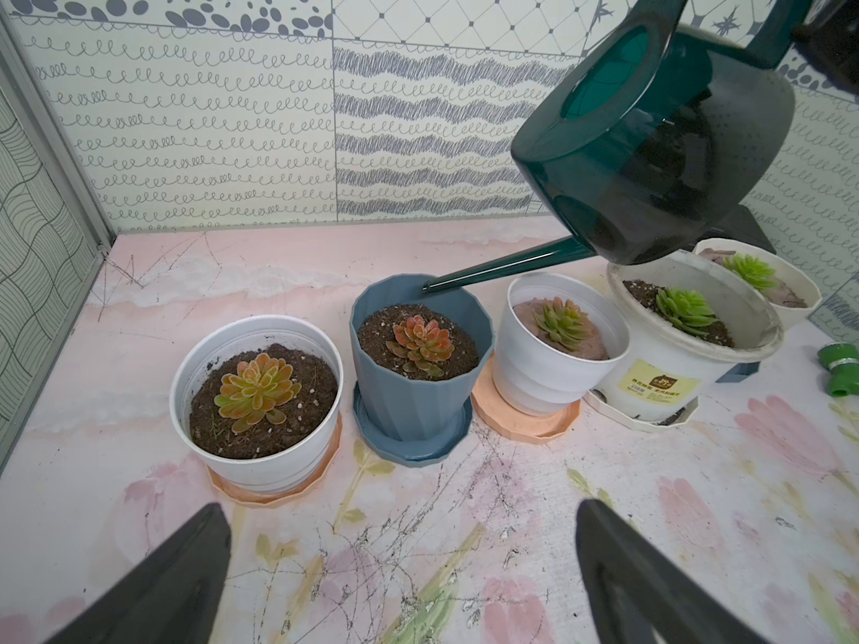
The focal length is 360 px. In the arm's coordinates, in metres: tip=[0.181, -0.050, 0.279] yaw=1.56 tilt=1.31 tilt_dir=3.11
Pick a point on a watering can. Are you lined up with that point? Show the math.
Watering can: at (648, 157)
Where the gripper would land if it went straight down: below the image
Offset right in the image ≈ 0.166 m
Offset up in the image ≈ 0.214 m
Image right, in the arm's axes = (cos(yaw), sin(yaw)) = (cos(1.56), sin(1.56)) = (0.011, 1.000)
Image up, in the arm's axes = (-sin(yaw), cos(yaw)) = (-1.000, 0.011)
Move = offset right * image right + offset up * image up = 0.166 * (0.011, 1.000) + 0.214 * (-1.000, 0.011) = (-0.212, 0.168) m
New position = tip + move = (0.181, -0.050) + (-0.212, 0.168) = (-0.031, 0.118) m
Distance to move = sqrt((-0.212)^2 + 0.168^2) = 0.270 m
Lined up (within 0.02 m)? 0.270 >= 0.02, so no
